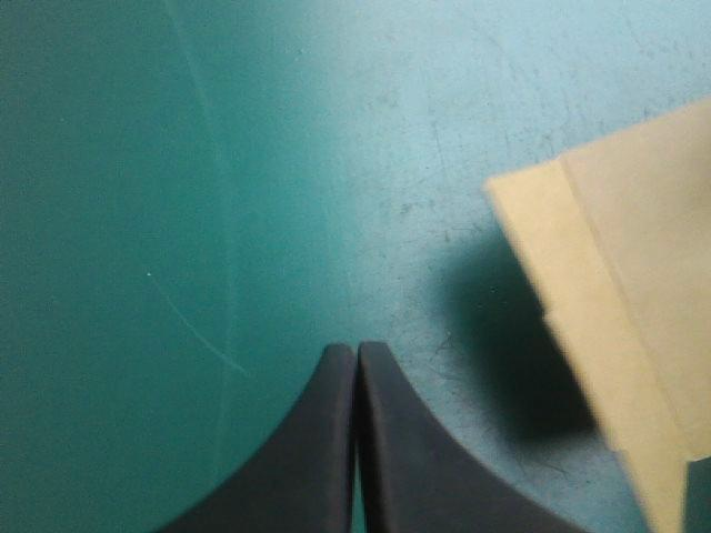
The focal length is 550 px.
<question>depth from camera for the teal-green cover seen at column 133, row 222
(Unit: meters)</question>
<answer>Close to 0.340 metres.</answer>
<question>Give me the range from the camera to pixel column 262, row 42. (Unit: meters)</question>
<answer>About 0.366 metres from the camera.</answer>
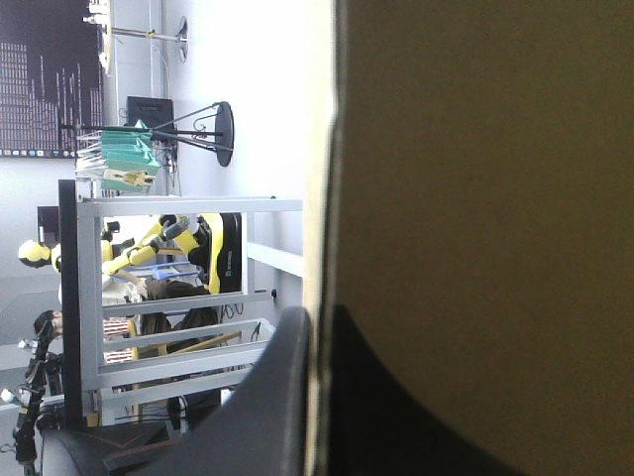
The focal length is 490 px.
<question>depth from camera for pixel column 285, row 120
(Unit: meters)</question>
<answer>Close to 2.594 metres.</answer>
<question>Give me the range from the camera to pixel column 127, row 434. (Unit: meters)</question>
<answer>About 1.589 metres from the camera.</answer>
